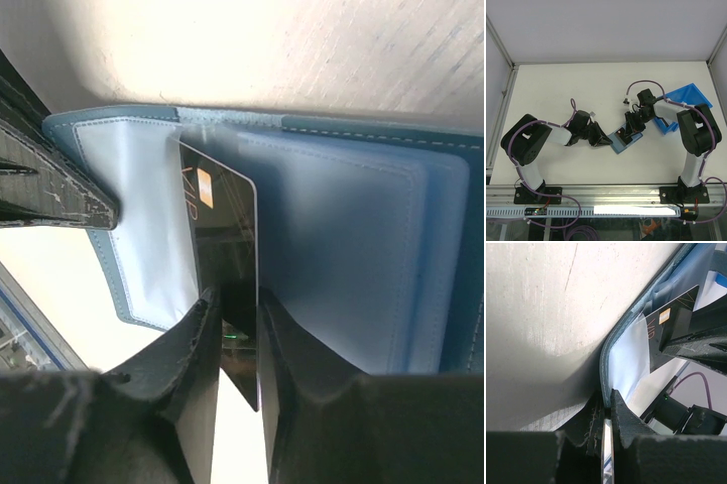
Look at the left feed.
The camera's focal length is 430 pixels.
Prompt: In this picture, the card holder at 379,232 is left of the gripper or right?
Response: Right

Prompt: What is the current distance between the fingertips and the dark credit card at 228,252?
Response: 17 mm

